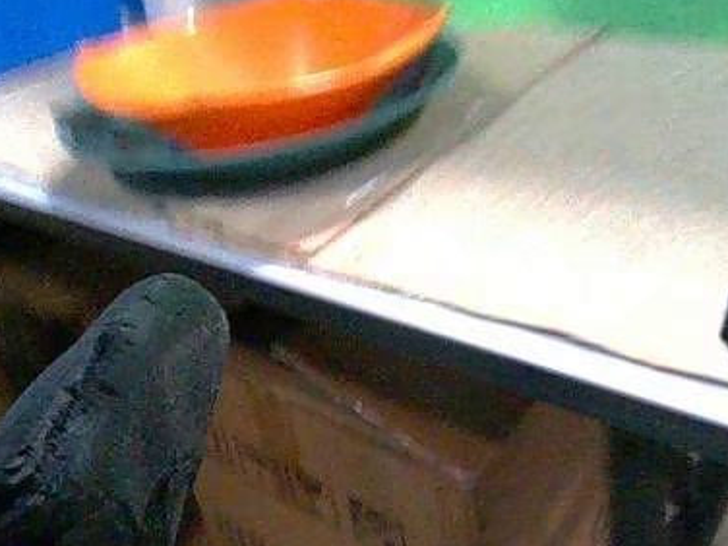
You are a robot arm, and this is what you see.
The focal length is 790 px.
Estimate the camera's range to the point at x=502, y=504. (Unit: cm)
52.3 centimeters
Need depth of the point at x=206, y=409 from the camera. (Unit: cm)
9.5 centimeters
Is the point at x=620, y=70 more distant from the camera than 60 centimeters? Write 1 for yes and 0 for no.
0
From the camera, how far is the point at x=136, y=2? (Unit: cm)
73.7 centimeters
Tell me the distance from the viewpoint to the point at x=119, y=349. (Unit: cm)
7.9 centimeters
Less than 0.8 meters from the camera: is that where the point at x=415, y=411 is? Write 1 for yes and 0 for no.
1
